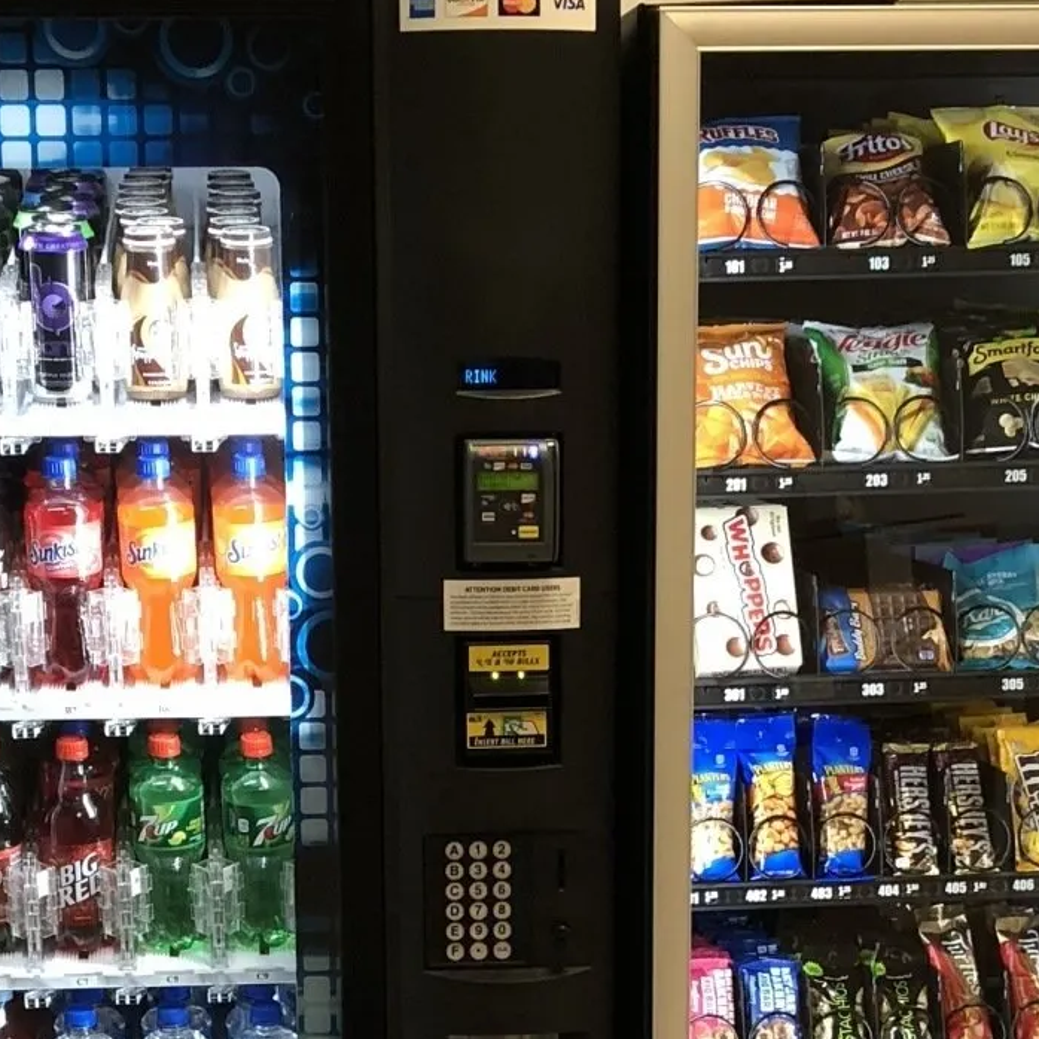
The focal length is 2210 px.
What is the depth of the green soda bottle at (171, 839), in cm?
258.0
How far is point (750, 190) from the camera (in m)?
2.469
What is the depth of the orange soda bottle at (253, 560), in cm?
250.2
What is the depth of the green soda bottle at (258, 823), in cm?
257.0
